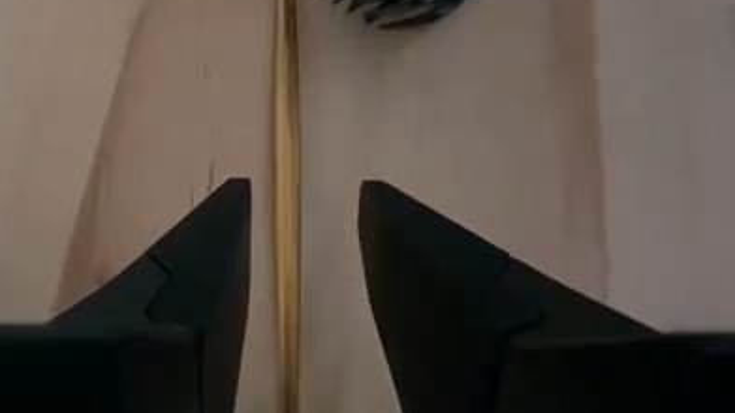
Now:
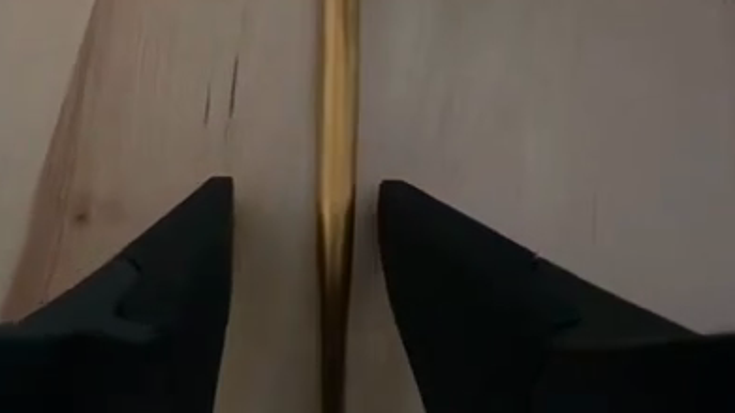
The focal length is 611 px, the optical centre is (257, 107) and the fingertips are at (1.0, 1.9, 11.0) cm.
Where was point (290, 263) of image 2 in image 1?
[255, 318]
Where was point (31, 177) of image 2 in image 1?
[60, 251]
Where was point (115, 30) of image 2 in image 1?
[122, 140]
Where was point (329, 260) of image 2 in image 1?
[283, 316]
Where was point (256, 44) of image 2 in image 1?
[226, 151]
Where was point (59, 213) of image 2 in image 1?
[82, 278]
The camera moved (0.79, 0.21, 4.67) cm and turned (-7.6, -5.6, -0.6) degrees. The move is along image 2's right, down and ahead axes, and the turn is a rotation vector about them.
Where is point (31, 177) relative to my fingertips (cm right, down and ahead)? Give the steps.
Same point in image 1: (60, 251)
Lens distortion: small
Corrected for the turn = (60, 251) rotated by (7.6, 5.6, 0.6) degrees = (127, 163)
Parallax in x = 127 - 31 = 96 px
Pixels from centre = 127 - 257 = -130 px
Depth = (focal length × move right - pixels from centre × move ahead) / parallax = (611 × 0.79 - (-130) × 4.67) / 96 = (482.69 - (-607.1)) / 96 = 1089.79 / 96 = 11.4 cm
Right of the camera = (x - centre x) × depth / focal length = (31 - 257) × 11.4 / 611 = -4.2 cm
Down from the camera = (y - centre y) × depth / focal length = (177 - 107) × 11.4 / 611 = 1.3 cm
Offset = (right, down, depth) - fingertips = (-4.2, 1.3, 11.4) - (1.0, 1.9, 11.0) = (-5.2, -0.6, 0.4) cm
Would the fingertips close on that exact spot? no
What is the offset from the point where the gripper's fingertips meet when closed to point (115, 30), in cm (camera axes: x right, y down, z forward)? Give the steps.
Same point in image 1: (122, 140)
Lens distortion: small
Corrected for the turn = (122, 140) rotated by (7.6, 5.6, 0.6) degrees = (183, 58)
Parallax in x = 183 - 115 = 68 px
Pixels from centre = 183 - 257 = -74 px
Depth = (focal length × move right - pixels from centre × move ahead) / parallax = (611 × 0.79 - (-74) × 4.67) / 68 = (482.69 - (-345.58)) / 68 = 828.27 / 68 = 12.2 cm
Right of the camera = (x - centre x) × depth / focal length = (115 - 257) × 12.2 / 611 = -2.8 cm
Down from the camera = (y - centre y) × depth / focal length = (30 - 107) × 12.2 / 611 = -1.5 cm
Offset = (right, down, depth) - fingertips = (-2.8, -1.5, 12.2) - (1.0, 1.9, 11.0) = (-3.8, -3.4, 1.2) cm
Would the fingertips close on that exact spot? no
